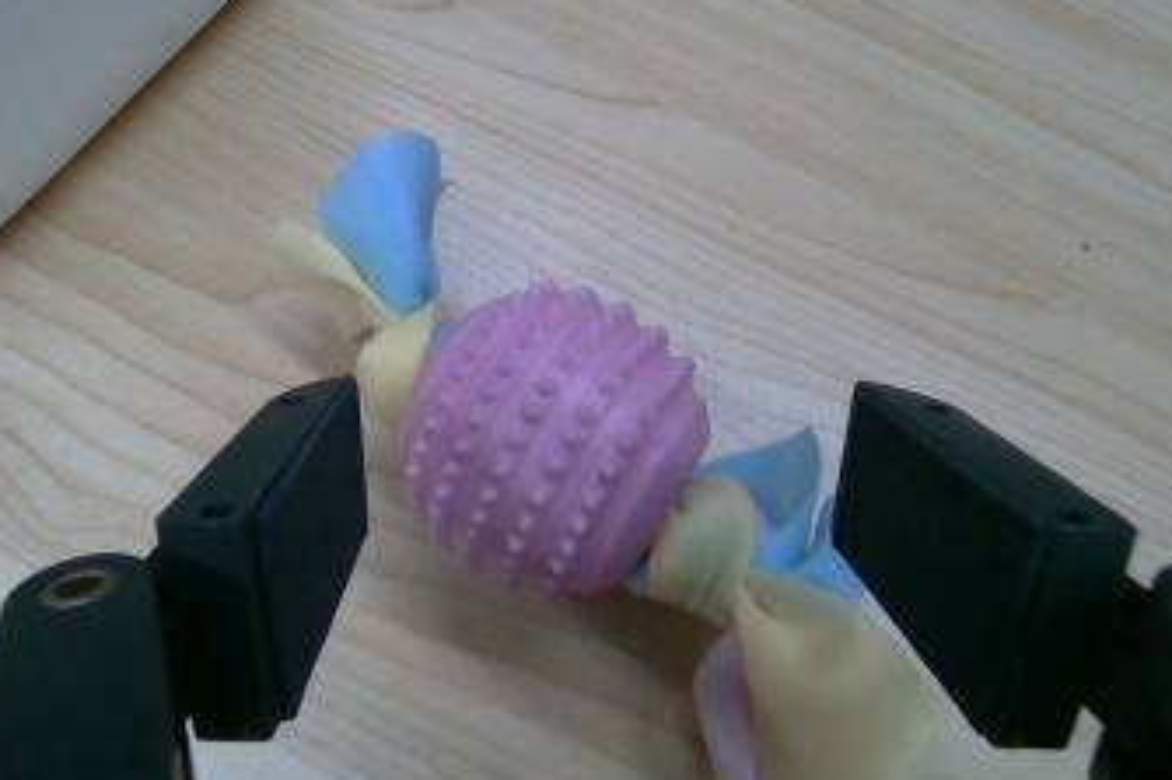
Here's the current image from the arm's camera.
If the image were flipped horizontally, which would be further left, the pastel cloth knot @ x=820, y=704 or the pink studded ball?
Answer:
the pastel cloth knot
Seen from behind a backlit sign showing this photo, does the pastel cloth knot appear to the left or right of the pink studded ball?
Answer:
left
